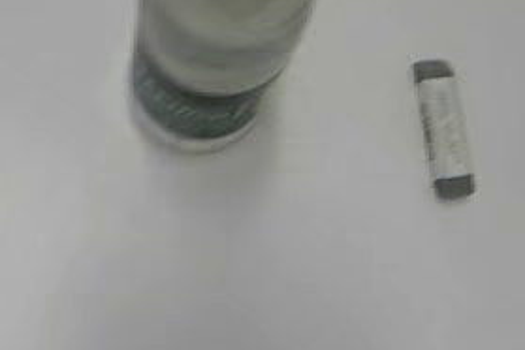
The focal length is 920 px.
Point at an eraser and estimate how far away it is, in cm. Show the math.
Position in the image: (441, 128)
Endpoints: (432, 60), (455, 199)
Size in pixels = sqrt((455 - 432)^2 + (199 - 60)^2) = 141 px
Real size ≈ 6.3 cm
Distance from the camera = focal length * real size / size in pixels = 920 * 6.3 / 141 = 41.1 cm
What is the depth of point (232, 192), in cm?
39.4
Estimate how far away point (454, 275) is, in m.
0.403
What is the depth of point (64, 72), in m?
0.392
